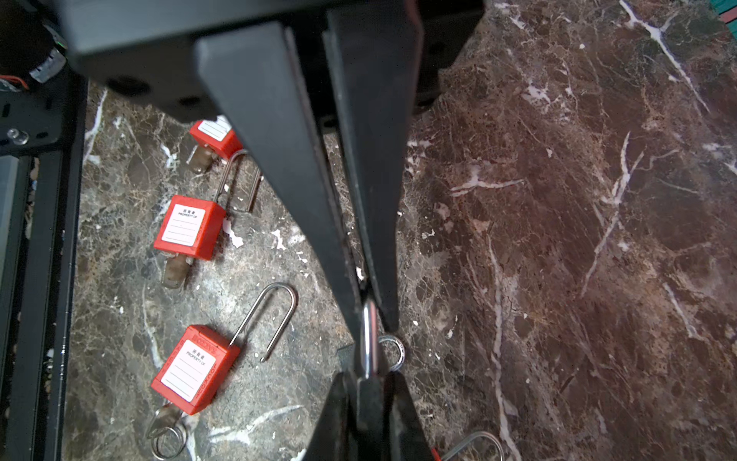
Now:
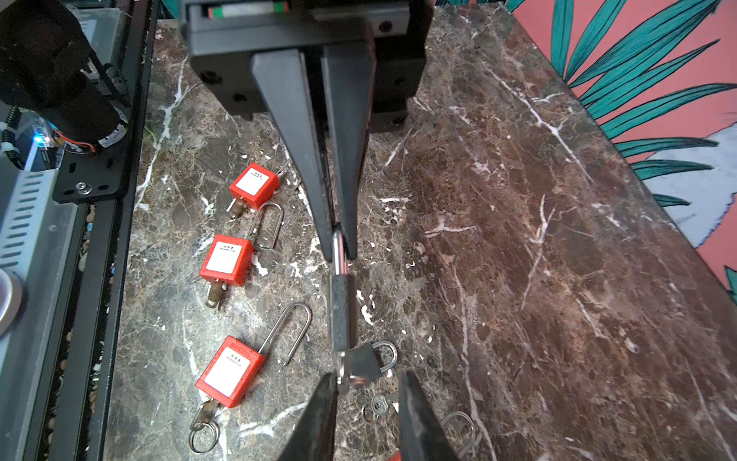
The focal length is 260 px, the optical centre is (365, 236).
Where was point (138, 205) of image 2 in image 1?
[88, 158]
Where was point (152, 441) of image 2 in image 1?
[113, 441]
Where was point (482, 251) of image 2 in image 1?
[531, 216]
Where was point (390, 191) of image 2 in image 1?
hidden
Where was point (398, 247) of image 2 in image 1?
[412, 211]
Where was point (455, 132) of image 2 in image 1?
[501, 43]
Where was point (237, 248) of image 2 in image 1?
[200, 213]
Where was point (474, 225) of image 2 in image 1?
[521, 179]
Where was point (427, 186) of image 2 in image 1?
[457, 123]
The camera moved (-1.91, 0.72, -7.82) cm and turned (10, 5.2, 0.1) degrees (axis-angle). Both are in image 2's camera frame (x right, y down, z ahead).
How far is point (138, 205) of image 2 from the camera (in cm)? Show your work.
Match in image 1: (88, 158)
Lens distortion: small
With the camera's turn undone = (88, 158) rotated by (-10, -5.2, -0.1) degrees = (45, 200)
Parallax in x = 45 - 138 = -93 px
Pixels from centre = 45 - 365 = -320 px
Depth = (focal length × move right - pixels from centre × move ahead) / parallax = (260 × (-1.91) - (-320) × (-7.82)) / (-93) = (-496.6 - 2502.4) / (-93) = -2999 / (-93) = 32.2 cm
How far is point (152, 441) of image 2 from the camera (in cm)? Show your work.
Match in image 1: (113, 441)
Lens distortion: small, but non-square pixels can throw off triangulation
Depth by eye ≈ 22.7 cm
